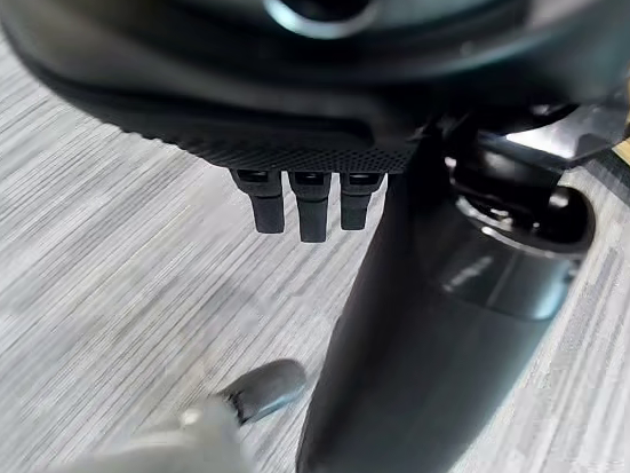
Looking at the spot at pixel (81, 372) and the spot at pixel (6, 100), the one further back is the spot at pixel (6, 100).
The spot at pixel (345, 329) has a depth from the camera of 3.1 in.
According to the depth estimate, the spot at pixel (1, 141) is 22.8 in from the camera.
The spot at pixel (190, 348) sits 21.2 in from the camera.
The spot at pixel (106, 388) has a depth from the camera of 20.2 in.
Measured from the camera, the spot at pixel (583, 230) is 2.0 in away.
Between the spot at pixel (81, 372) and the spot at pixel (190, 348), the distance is 5.6 in.
